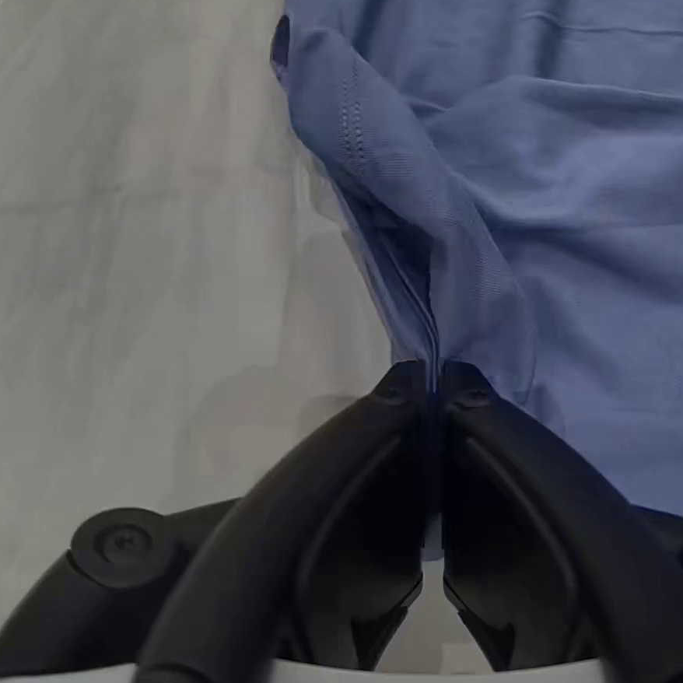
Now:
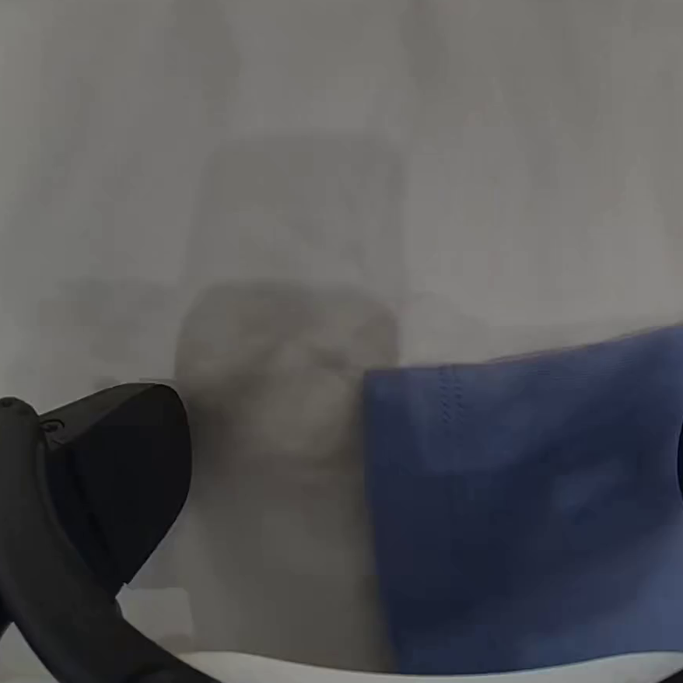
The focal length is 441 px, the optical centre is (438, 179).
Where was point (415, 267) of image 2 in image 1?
out of view
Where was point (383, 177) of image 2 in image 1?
out of view
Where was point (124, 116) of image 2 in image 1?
out of view
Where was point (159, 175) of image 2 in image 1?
out of view
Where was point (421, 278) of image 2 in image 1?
out of view
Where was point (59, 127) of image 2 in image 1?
out of view
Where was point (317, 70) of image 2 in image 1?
out of view
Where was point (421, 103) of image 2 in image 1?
out of view
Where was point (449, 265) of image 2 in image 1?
out of view
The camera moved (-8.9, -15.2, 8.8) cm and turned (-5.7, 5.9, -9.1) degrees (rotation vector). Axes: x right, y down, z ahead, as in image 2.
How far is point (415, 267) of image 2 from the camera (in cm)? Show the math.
Same point in image 1: out of view, so can't triangulate
Estimated depth ≈ 9.5 cm
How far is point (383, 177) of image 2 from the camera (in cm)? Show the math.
Same point in image 1: out of view, so can't triangulate
Estimated depth ≈ 10.2 cm
